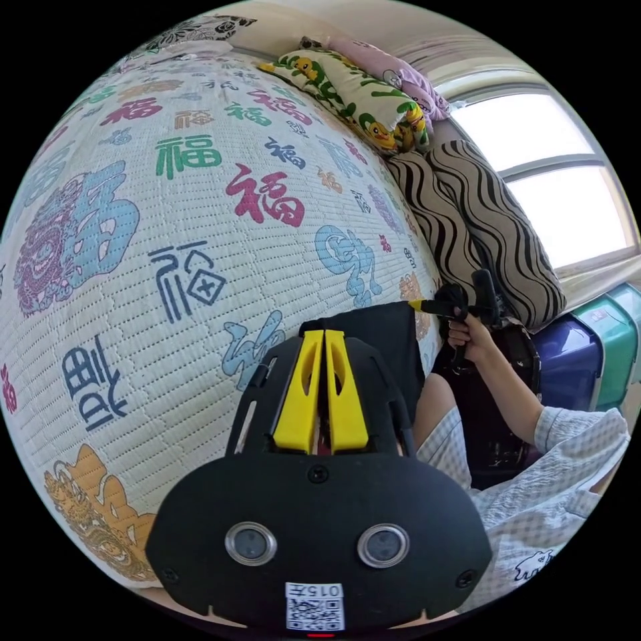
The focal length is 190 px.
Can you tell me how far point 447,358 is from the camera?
710 mm

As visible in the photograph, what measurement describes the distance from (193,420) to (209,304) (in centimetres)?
11.3

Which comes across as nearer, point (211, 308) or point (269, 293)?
point (211, 308)

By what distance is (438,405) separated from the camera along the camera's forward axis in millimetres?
440

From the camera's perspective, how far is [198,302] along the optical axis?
15.9 centimetres

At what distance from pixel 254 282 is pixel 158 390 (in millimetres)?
150

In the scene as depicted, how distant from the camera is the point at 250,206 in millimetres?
209

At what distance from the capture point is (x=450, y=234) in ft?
2.45

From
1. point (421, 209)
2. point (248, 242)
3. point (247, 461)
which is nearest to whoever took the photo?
point (247, 461)

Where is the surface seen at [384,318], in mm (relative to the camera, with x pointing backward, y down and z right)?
(-325, -14, 113)

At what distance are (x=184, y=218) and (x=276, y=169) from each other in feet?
0.62

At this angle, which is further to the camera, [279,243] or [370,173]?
[370,173]

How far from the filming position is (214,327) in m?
0.17

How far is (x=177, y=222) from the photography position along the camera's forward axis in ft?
0.49

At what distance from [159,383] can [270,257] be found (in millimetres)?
185

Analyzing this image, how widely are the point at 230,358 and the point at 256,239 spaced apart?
145 millimetres

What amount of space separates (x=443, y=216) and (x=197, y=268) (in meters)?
1.07

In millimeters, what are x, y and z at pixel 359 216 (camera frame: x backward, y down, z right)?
(-385, -256, 87)

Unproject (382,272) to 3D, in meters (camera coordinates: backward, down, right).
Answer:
(-0.397, -0.122, 0.135)

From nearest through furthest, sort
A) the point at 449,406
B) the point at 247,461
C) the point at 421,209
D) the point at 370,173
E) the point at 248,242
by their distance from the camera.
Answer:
the point at 247,461 → the point at 248,242 → the point at 449,406 → the point at 370,173 → the point at 421,209

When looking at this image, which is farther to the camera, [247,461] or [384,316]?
[384,316]

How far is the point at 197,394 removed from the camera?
5.73 inches

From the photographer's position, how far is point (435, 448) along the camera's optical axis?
14.47 inches
